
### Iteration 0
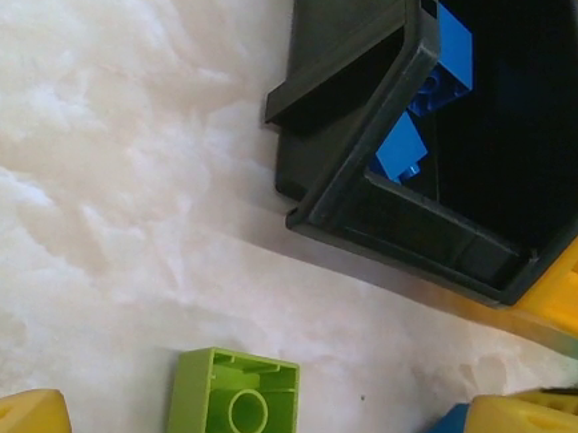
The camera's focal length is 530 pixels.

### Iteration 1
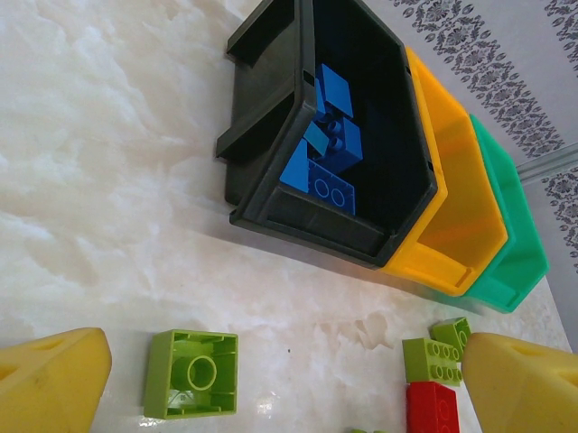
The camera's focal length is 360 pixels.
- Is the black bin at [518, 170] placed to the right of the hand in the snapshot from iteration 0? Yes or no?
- Yes.
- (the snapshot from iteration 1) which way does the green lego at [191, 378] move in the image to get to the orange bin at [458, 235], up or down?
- Up.
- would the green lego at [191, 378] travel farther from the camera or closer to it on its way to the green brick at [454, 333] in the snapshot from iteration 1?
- Farther.
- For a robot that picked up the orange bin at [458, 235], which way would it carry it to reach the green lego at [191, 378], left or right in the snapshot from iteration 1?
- Left.
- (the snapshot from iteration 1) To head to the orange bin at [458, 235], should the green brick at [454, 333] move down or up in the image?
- Up.
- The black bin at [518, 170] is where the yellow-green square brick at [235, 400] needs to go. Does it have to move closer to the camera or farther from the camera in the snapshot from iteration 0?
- Farther.
